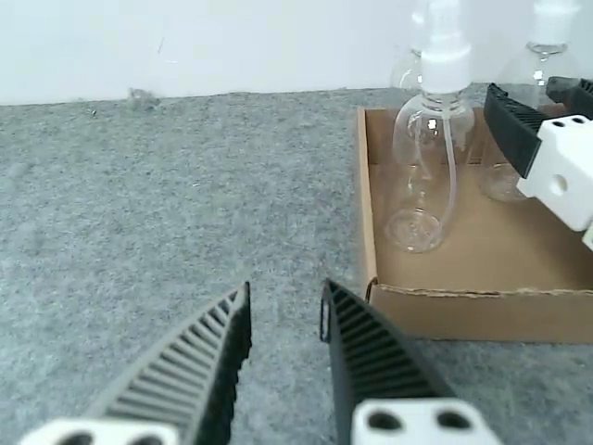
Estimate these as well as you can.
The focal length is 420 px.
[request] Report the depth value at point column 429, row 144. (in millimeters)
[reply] 231 mm
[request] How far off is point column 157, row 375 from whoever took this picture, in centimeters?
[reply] 8.7 cm
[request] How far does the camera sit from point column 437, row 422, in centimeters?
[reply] 7.5 cm
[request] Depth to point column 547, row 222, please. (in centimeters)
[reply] 29.1 cm
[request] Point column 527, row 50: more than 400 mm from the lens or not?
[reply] no
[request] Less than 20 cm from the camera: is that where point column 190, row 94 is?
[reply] no
